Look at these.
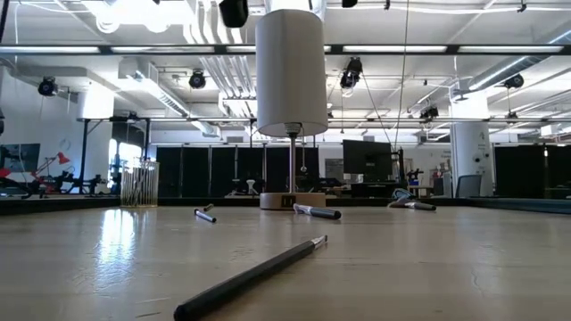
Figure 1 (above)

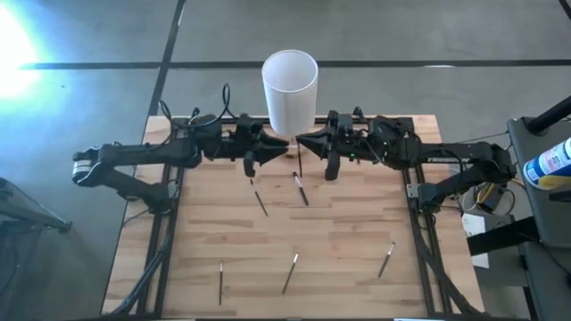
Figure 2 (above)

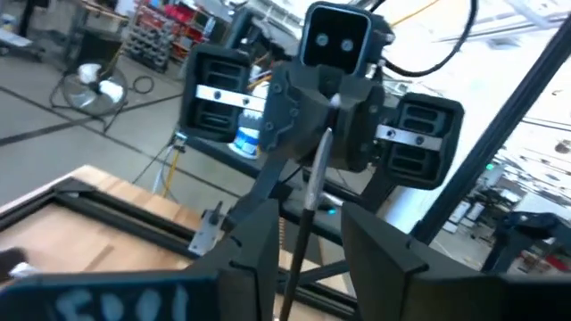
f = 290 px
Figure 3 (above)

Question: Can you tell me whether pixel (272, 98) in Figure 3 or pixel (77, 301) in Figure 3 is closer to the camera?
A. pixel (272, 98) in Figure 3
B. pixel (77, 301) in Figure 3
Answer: B

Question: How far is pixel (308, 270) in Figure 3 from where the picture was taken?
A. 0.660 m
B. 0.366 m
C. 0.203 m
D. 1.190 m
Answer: A

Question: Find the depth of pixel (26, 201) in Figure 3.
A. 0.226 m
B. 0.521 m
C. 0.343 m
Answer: B

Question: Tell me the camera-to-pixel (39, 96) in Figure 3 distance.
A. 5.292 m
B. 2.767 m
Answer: B

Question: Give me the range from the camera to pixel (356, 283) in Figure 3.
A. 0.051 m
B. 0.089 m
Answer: B

